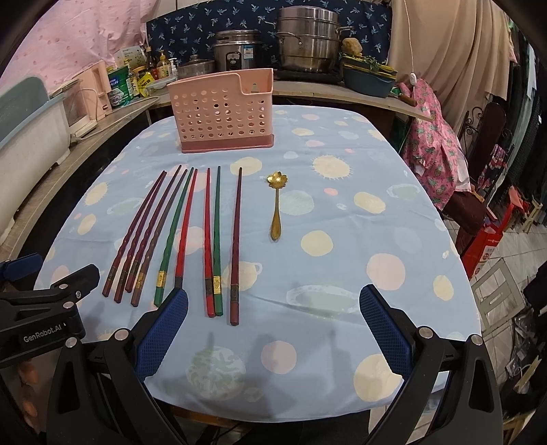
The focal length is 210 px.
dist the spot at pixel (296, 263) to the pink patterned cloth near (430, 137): 0.913 m
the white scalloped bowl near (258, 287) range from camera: Not found
